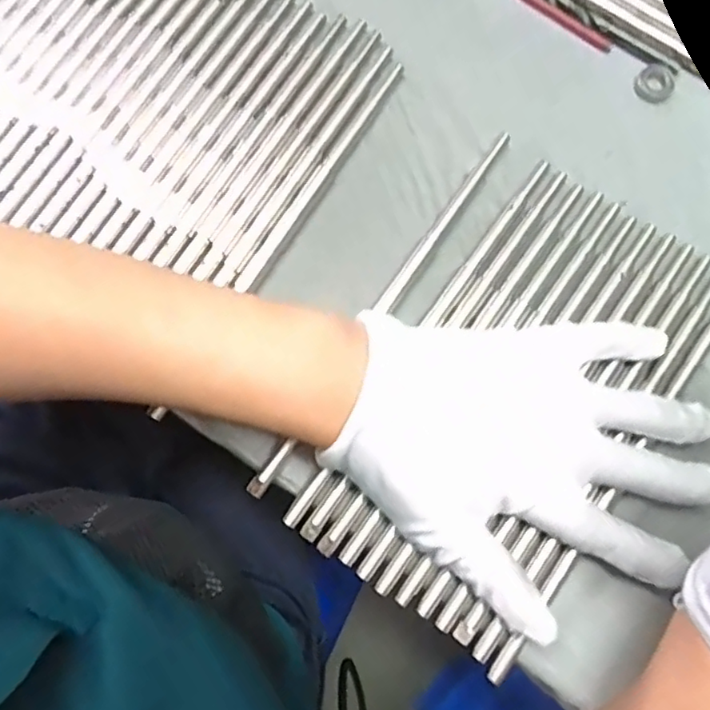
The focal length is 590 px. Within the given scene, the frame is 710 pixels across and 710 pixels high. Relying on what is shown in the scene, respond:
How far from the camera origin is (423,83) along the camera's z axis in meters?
0.307

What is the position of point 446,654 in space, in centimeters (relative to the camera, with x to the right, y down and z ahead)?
(13.9, 45.6, 90.1)

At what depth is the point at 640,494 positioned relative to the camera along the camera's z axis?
0.848ft

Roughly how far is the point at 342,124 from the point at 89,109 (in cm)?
12.9

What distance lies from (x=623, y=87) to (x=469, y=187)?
10.0 cm

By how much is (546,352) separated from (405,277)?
0.243 ft

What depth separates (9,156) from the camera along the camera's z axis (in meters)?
0.294

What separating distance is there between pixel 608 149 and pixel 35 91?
29.3 centimetres

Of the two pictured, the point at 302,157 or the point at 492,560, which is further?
the point at 302,157

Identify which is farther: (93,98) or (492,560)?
(93,98)

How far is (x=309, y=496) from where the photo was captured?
0.877 feet

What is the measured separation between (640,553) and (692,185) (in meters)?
0.183

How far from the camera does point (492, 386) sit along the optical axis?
0.838ft

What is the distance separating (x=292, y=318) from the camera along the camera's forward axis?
0.745 ft

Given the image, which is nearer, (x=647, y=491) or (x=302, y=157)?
(x=647, y=491)

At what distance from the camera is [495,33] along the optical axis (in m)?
0.312

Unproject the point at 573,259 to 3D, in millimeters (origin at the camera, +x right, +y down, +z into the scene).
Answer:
(106, -46, 287)

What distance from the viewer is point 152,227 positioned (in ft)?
0.949

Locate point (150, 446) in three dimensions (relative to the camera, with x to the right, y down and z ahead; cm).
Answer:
(-13.9, 6.2, 40.2)

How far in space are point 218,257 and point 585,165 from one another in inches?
7.43

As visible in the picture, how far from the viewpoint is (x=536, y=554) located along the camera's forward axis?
0.263 meters
